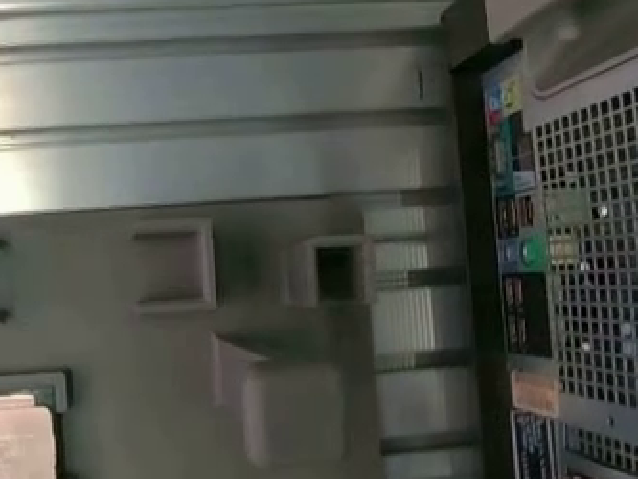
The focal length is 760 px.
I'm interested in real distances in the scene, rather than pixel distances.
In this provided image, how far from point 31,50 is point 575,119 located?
238 millimetres

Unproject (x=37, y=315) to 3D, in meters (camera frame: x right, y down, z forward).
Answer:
(-0.127, 0.034, 0.328)

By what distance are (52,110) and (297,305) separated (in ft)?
0.48

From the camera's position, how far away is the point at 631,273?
28.3 cm

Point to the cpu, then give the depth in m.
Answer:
[4,451], 0.308 m

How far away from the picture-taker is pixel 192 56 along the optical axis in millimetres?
359

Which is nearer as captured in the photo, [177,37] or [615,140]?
[615,140]

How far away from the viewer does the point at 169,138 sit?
1.160 feet

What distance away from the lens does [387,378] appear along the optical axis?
1.224 feet

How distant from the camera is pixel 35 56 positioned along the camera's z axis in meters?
0.34

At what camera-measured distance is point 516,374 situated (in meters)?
0.36

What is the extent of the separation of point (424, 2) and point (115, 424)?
0.832ft

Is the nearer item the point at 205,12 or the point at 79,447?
the point at 79,447

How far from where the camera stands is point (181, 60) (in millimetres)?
357

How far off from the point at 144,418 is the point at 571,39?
0.24 metres

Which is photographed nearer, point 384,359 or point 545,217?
point 545,217

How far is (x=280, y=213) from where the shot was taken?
0.36 meters

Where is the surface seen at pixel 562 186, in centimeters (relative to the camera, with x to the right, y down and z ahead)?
(9.6, -2.1, 32.1)
